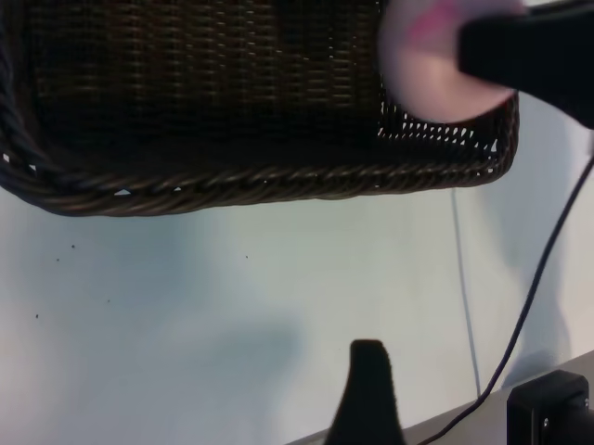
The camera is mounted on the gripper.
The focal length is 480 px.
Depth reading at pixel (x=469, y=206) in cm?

46.6 centimeters

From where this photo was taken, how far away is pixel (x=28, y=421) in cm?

24.9 centimeters

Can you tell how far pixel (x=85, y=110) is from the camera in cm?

24.6 centimeters

